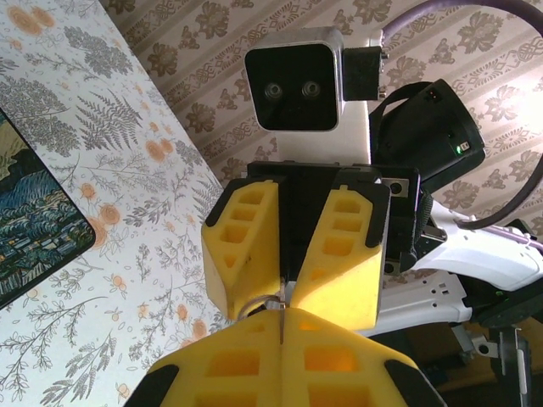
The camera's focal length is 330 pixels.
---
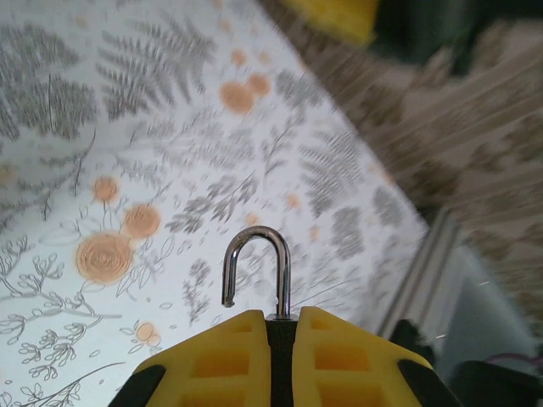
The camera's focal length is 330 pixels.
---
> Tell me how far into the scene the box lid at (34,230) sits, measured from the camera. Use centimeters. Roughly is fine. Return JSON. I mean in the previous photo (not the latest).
{"answer_cm": 24}
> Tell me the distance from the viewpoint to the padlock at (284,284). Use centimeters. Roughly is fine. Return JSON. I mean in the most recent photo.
{"answer_cm": 11}
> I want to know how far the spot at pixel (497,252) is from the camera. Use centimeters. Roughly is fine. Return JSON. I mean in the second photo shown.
{"answer_cm": 52}
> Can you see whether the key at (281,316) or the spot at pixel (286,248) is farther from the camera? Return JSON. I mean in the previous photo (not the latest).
{"answer": "spot at pixel (286,248)"}
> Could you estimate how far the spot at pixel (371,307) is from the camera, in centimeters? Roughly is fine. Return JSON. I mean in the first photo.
{"answer_cm": 12}
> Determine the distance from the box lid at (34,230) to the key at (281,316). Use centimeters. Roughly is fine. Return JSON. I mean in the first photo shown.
{"answer_cm": 24}
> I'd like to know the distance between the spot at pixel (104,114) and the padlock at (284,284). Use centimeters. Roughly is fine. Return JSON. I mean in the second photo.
{"answer_cm": 26}
